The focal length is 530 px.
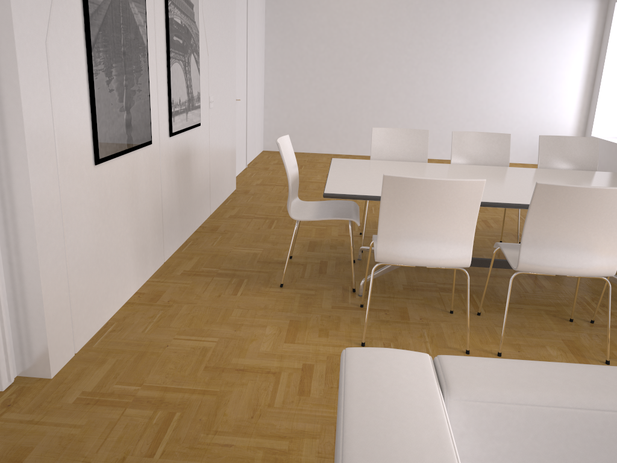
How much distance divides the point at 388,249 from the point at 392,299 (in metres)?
0.81

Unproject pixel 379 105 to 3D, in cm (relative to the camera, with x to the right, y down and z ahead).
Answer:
(116, -187, 866)

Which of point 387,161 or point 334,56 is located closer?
point 387,161

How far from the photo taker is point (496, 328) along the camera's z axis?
10.00 feet

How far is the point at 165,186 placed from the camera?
12.4ft

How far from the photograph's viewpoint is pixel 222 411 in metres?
2.23

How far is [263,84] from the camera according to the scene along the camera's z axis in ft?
28.3

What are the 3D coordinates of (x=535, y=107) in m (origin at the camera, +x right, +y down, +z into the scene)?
(3.61, -1.80, 8.48)

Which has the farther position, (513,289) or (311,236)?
(311,236)

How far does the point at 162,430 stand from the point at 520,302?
92.6 inches

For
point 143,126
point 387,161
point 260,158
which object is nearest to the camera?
point 143,126

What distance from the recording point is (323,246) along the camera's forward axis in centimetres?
432

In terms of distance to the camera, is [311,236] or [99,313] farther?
[311,236]

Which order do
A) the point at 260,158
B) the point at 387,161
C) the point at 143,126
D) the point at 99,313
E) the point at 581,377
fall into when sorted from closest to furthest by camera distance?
1. the point at 581,377
2. the point at 99,313
3. the point at 143,126
4. the point at 387,161
5. the point at 260,158

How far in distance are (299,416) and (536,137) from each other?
769 cm

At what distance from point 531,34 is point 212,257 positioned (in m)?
6.67

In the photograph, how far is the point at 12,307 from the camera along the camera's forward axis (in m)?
2.33

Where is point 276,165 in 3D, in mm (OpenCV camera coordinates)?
(-458, -793, 7731)

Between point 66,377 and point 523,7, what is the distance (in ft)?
26.8

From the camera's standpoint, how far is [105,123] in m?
2.76

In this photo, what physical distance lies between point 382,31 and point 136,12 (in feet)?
19.6

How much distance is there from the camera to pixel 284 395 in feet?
7.74

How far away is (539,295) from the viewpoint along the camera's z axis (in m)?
3.53
